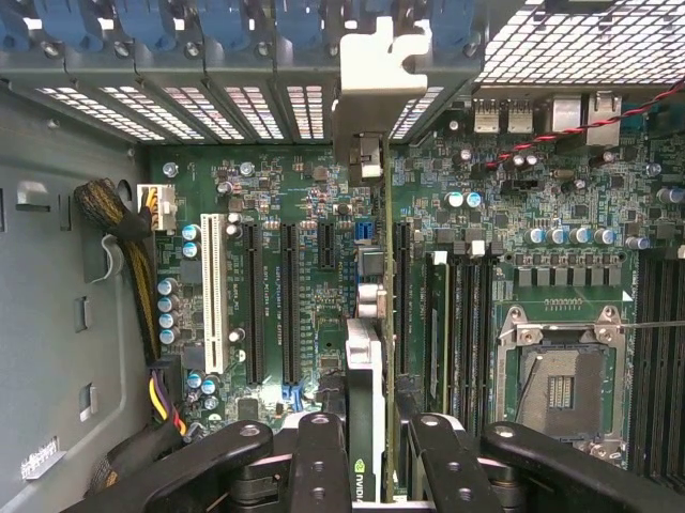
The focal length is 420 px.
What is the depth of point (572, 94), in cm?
20.5
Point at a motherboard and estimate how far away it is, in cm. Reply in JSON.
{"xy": [517, 255], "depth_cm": 23.9}
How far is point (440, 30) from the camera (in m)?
0.114
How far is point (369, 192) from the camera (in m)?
0.233
